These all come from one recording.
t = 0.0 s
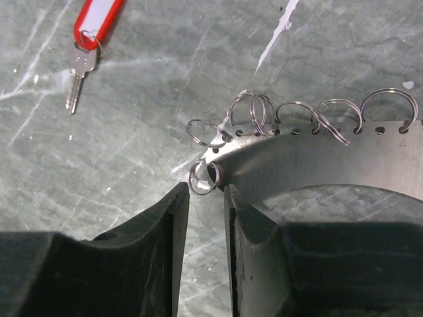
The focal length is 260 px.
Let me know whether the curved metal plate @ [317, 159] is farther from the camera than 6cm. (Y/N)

Y.

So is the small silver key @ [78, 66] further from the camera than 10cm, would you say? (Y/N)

Y.

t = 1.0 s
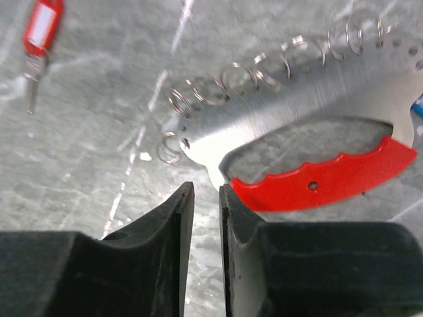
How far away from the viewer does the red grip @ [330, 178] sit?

16.0cm.

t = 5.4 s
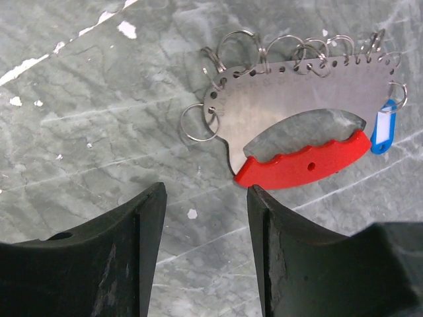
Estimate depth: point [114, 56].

12.5cm.

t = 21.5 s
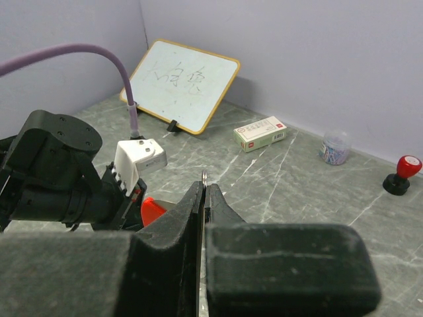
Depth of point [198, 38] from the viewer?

73.0cm.

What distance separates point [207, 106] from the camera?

61.9cm.

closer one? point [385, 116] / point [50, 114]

Point [50, 114].

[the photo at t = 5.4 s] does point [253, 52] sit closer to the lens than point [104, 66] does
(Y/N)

N.

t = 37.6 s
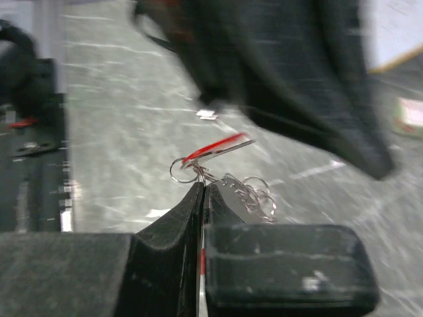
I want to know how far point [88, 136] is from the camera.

43.0cm.

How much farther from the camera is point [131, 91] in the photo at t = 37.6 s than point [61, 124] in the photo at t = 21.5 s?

20.8cm.

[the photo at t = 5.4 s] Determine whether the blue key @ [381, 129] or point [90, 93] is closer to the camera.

Point [90, 93].

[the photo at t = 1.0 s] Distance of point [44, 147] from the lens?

21.3cm.

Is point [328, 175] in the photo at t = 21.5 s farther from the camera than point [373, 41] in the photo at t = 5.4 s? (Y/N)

Y.

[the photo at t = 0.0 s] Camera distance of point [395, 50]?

12.4cm.

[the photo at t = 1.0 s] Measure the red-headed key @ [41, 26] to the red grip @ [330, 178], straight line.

23.1cm.

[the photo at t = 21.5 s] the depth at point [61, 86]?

69.0cm.

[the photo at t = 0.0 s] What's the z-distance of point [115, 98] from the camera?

17.1cm.

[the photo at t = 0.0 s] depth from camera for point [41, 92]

18.7cm.

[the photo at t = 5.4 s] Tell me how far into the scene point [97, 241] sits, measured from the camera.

6.8cm.

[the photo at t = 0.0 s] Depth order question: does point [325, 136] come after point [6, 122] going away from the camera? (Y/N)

N.

